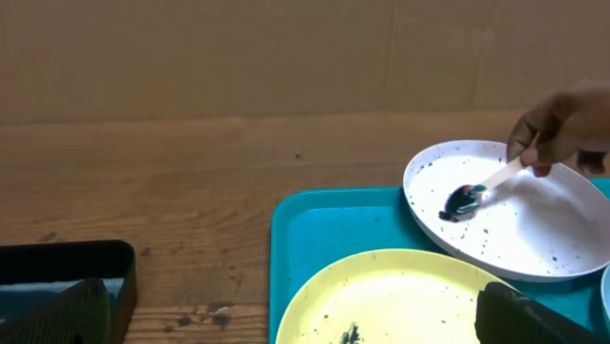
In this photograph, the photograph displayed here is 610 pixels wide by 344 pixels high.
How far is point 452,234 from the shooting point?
349 mm

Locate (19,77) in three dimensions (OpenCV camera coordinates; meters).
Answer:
(-0.442, -0.145, 0.565)

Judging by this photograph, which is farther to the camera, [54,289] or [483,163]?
[483,163]

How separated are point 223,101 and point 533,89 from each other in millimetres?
510

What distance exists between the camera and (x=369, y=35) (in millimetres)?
572

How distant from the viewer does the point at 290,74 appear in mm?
593

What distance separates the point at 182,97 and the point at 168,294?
375 millimetres

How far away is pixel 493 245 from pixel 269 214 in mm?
213

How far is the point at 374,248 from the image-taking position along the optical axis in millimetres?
347

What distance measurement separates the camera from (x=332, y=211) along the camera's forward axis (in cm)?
39.4

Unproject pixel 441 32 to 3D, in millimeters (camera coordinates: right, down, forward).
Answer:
(206, -212, 576)

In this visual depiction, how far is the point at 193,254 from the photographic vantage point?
0.344 meters

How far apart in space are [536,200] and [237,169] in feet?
1.083

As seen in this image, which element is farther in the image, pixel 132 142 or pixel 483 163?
pixel 132 142

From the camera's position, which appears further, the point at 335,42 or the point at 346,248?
the point at 335,42

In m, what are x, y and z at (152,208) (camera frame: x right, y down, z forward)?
(-0.164, 0.040, 0.403)

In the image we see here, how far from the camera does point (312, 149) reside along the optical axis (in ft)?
1.694

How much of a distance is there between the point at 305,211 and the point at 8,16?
1.693 feet

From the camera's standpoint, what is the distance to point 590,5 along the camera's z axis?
1.874ft

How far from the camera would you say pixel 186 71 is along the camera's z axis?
57.9 cm

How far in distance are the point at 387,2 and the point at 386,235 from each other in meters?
0.363

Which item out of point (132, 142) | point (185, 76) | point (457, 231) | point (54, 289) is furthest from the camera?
point (185, 76)

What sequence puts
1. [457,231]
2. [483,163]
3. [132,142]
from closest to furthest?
[457,231], [483,163], [132,142]
